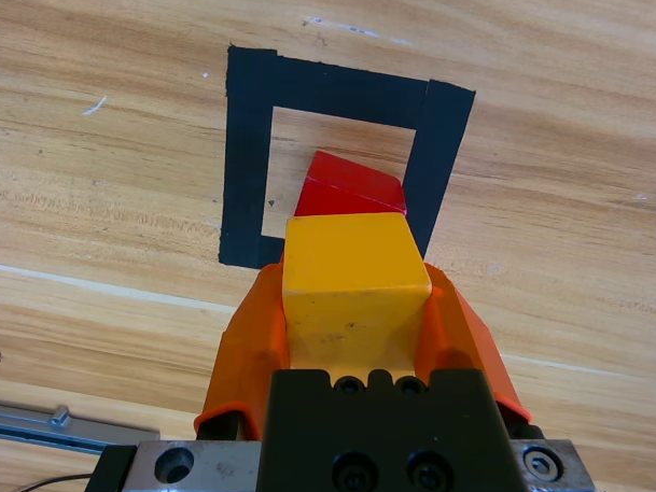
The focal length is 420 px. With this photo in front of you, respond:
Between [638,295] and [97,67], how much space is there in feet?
0.906

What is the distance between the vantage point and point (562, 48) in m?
0.163

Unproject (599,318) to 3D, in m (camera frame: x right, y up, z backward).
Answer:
(0.142, -0.038, -0.217)

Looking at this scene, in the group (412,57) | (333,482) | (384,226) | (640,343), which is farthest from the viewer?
(640,343)

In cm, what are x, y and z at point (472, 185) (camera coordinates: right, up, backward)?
(6.5, 2.7, -19.1)

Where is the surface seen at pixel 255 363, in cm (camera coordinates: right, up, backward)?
(-1.7, -2.8, -10.0)

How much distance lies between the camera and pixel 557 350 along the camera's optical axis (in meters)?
0.229

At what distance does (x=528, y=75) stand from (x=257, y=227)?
13.5cm

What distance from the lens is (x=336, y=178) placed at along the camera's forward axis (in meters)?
0.164

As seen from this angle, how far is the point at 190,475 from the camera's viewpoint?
7.6cm

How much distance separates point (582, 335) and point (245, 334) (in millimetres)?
197

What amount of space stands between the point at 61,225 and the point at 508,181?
221mm

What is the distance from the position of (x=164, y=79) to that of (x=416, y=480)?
178mm

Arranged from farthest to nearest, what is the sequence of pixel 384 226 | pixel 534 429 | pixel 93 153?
1. pixel 93 153
2. pixel 384 226
3. pixel 534 429

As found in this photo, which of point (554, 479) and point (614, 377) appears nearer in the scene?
point (554, 479)

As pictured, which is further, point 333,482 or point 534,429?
point 534,429

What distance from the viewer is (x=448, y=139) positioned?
182mm

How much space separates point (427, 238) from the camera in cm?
20.5

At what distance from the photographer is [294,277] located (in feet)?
0.400

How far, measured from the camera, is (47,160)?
0.201 metres

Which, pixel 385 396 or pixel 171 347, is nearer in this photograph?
pixel 385 396

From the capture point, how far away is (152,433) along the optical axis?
0.934ft

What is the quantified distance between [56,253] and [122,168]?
0.222ft
